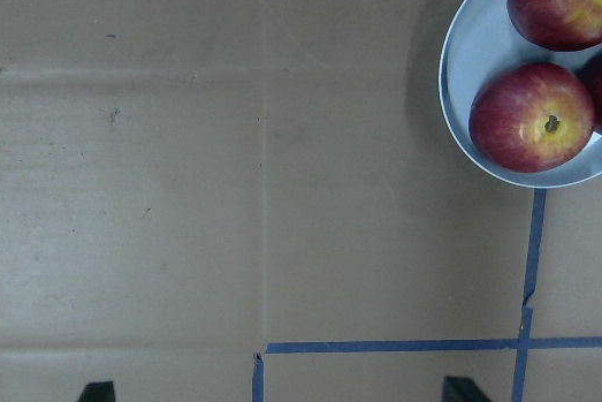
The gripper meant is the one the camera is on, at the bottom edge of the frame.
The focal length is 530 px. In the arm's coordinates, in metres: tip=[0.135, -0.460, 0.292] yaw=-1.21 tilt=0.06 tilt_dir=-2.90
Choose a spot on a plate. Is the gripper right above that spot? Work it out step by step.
Plate: pixel (464, 71)
Spot straight below the gripper: (254, 216)
Error right in the image ≈ 0.167 m
Error up in the image ≈ 0.116 m
Image right, in the arm's axes = (cos(yaw), sin(yaw)) = (cos(-1.21), sin(-1.21)) = (0.353, -0.936)
Image up, in the arm's axes = (-sin(yaw), cos(yaw)) = (0.936, 0.353)
Move = error right × image right + error up × image up = 0.167 × (0.353, -0.936) + 0.116 × (0.936, 0.353) = (0.168, -0.115) m
Target = tip + move = (0.135, -0.460) + (0.168, -0.115) = (0.303, -0.575) m
Length of the move = √(0.168² + (-0.115)²) = 0.204 m
Lined up (within 0.02 m)? 0.204 ≥ 0.02, so no
